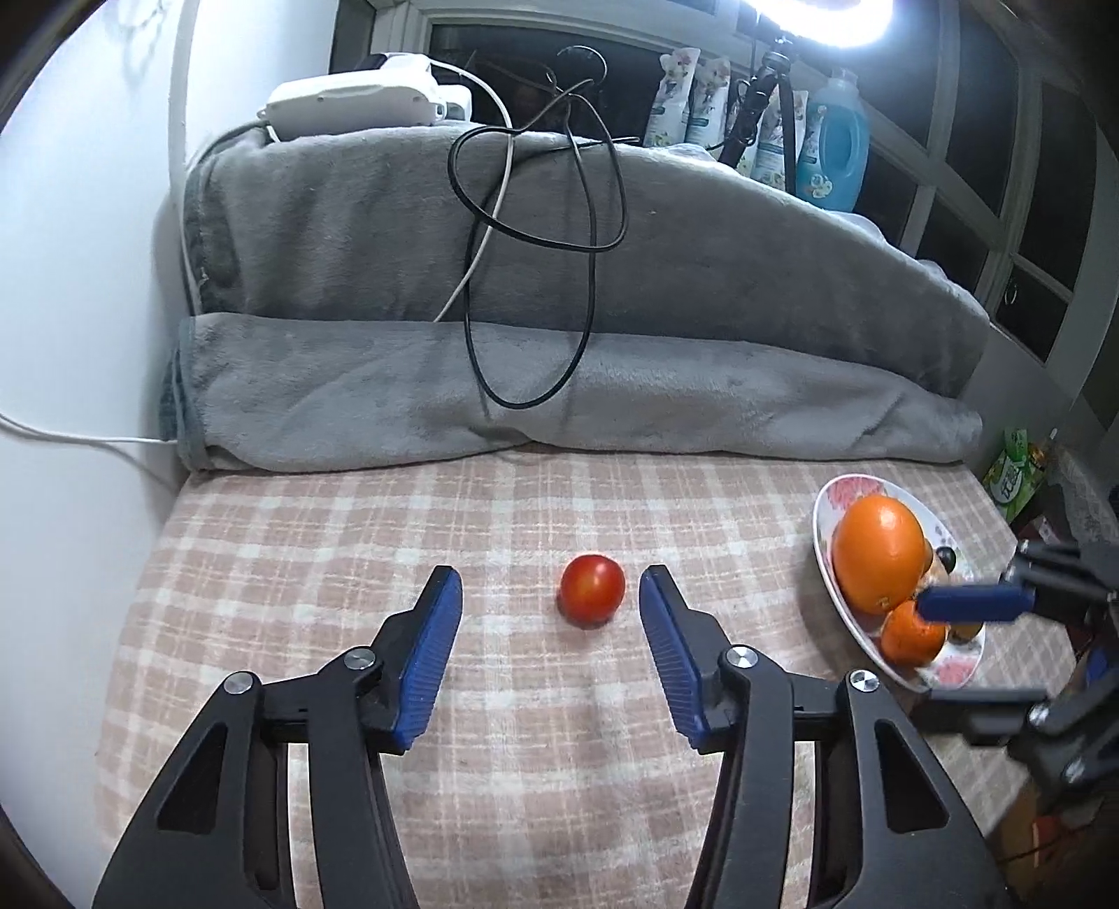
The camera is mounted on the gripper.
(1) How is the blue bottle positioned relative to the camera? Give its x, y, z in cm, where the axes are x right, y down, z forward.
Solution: (44.8, -45.5, 47.1)
